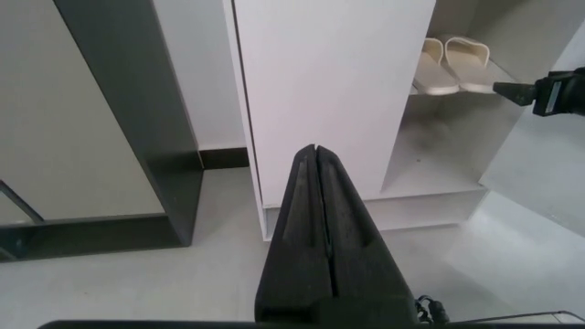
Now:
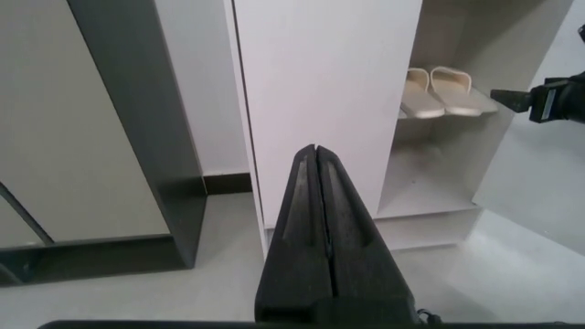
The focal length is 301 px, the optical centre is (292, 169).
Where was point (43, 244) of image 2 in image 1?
[32, 222]
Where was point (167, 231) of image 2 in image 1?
[162, 210]
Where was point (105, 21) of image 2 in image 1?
out of view
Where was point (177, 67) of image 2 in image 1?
[168, 32]
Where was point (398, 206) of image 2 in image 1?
[402, 187]
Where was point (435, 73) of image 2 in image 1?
[450, 44]
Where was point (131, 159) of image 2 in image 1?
[119, 137]
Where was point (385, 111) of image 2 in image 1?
[396, 87]
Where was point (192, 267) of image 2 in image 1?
[189, 244]
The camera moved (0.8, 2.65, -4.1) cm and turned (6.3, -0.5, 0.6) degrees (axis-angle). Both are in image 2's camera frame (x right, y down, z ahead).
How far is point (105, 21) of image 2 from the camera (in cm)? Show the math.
Same point in image 1: out of view, so can't triangulate
Estimated depth: about 52.6 cm
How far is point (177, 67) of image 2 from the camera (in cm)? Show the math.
Same point in image 1: (168, 32)
Lens distortion: small
Without the rotation = (168, 32) rotated by (-6.3, 0.5, -0.6) degrees = (175, 72)
Disparity in y = 72 - 67 = 5 px, too small to triangulate
Estimated depth: about 83.7 cm
